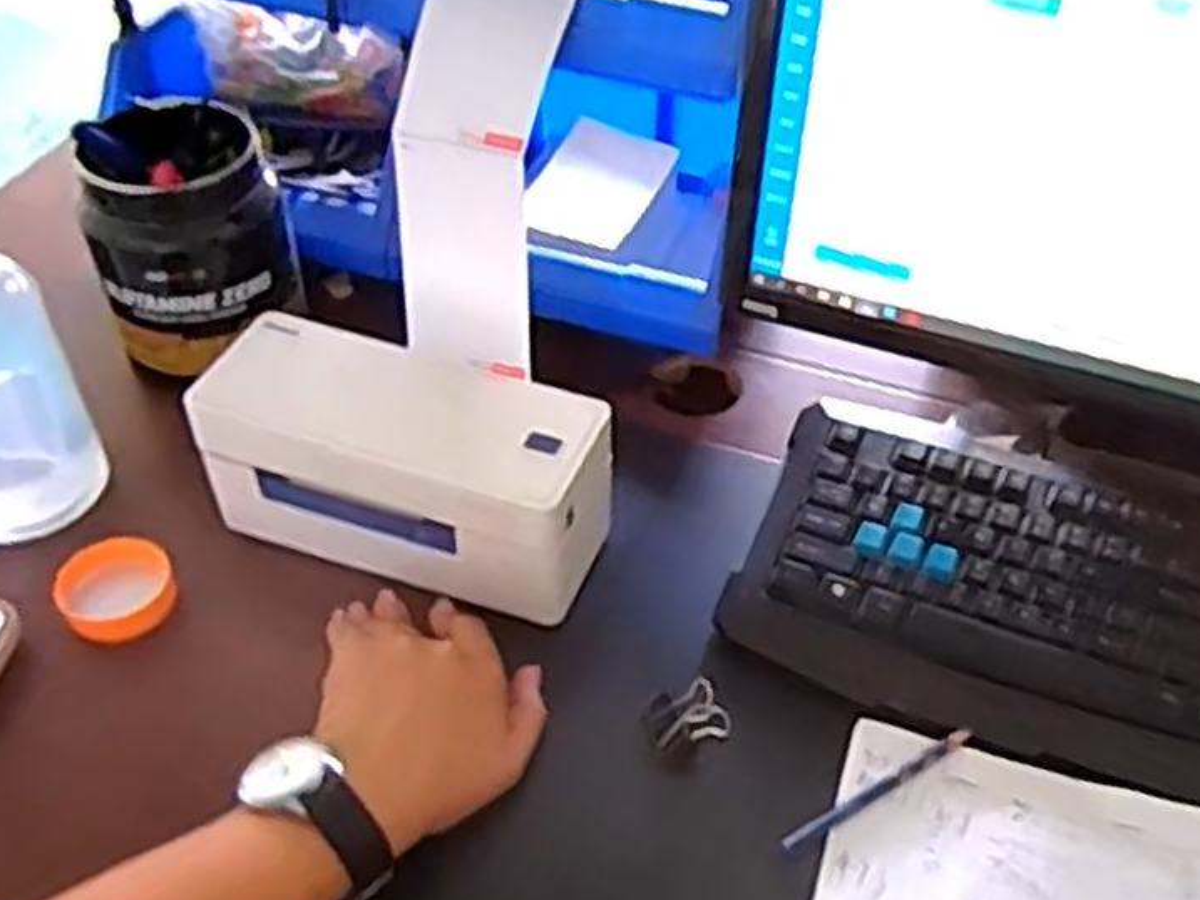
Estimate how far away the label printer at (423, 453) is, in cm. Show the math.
Opposite edges: (183, 401), (609, 526)
True size parallel to the image plane ~ 23.1 cm
Apparent size = sqrt((609 - 183)**2 + (526 - 401)**2) = 444 px
Focal length ~ 1210 px
Distance = focal length * true size / apparent size = 1210 * 23.1 / 444 = 63.0 cm
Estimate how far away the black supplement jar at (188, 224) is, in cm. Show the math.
Opposite edges: (129, 104), (219, 357)
True size parallel to the image plane ~ 15.6 cm
Apparent size = sqrt((219 - 129)**2 + (357 - 104)**2) = 269 px
Distance = focal length * true size / apparent size = 1210 * 15.6 / 269 = 70.2 cm
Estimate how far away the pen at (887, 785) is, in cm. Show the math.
Opposite edges: (783, 852), (967, 732)
True size parallel to the image plane ~ 10.3 cm
Apparent size = sqrt((967 - 783)**2 + (852 - 732)**2) = 220 px
Distance = focal length * true size / apparent size = 1210 * 10.3 / 220 = 56.6 cm
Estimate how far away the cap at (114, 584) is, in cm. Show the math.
Opposite edges: (51, 591), (178, 591)
True size parallel to the image plane ~ 6.4 cm
Apparent size = 178 - 51 = 127 px
Distance = focal length * true size / apparent size = 1210 * 6.4 / 127 = 61.0 cm
